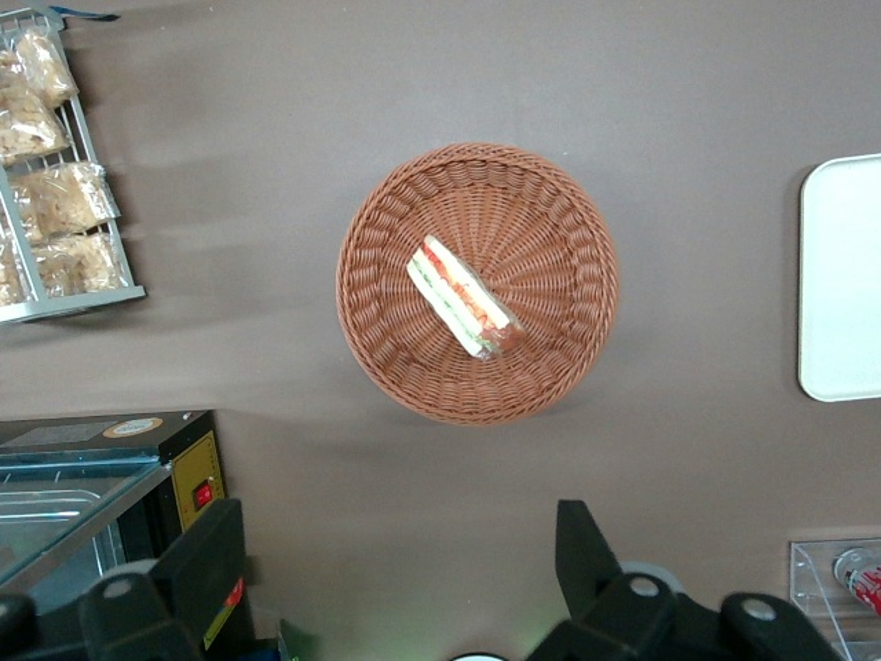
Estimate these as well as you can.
Quick check: is the basket at column 379, row 344 within 230 mm of the fingertips on the gripper, as the crow flies?
=> no
Should the gripper move down or up in the image if it needs to close in on the sandwich at column 463, row 296?
=> up
Is the claw left of the sandwich at column 463, row 296?
=> yes
